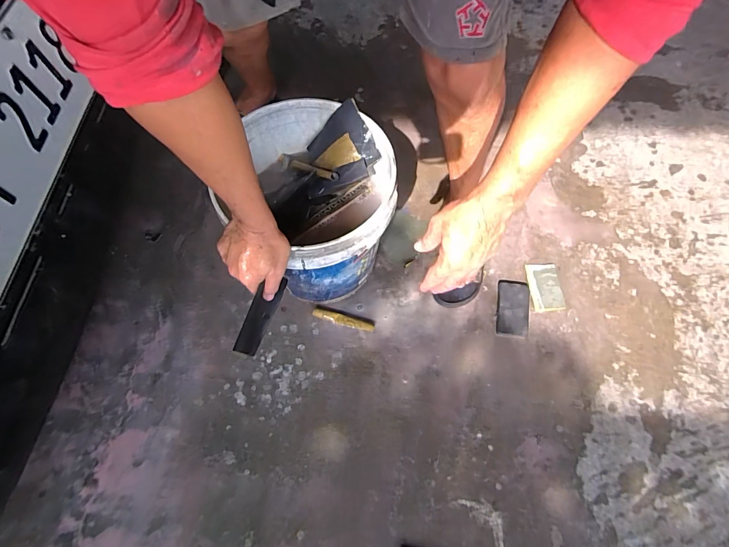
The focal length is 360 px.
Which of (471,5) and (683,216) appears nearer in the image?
(471,5)

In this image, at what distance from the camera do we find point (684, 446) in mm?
717

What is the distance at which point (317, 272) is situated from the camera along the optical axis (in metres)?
0.64

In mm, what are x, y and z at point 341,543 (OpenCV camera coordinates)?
(-41, 486, 644)

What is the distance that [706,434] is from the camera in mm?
728

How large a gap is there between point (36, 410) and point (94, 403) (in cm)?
26.7

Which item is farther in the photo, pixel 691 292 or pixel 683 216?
pixel 683 216

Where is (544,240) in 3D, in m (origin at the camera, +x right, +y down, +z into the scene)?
(0.451, -0.082, 0.896)

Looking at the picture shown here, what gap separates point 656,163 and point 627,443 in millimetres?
760

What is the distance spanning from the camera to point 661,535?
659mm

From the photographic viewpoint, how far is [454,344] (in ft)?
2.60

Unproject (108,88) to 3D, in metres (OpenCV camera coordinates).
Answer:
(-0.204, -0.147, 0.284)

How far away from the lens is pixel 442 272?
461 millimetres

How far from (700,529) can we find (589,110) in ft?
2.71

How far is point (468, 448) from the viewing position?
0.71 metres

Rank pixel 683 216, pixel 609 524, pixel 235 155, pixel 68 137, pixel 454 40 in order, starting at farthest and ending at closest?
pixel 683 216 > pixel 609 524 > pixel 68 137 > pixel 454 40 > pixel 235 155

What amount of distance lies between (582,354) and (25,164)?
1.01 meters

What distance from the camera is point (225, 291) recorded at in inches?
32.69

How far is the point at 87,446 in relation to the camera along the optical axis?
0.69 meters

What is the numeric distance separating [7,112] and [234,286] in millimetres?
489

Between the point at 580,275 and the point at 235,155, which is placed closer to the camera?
the point at 235,155

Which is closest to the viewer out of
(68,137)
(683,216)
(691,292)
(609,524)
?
(68,137)

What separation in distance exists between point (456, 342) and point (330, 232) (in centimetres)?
37.6
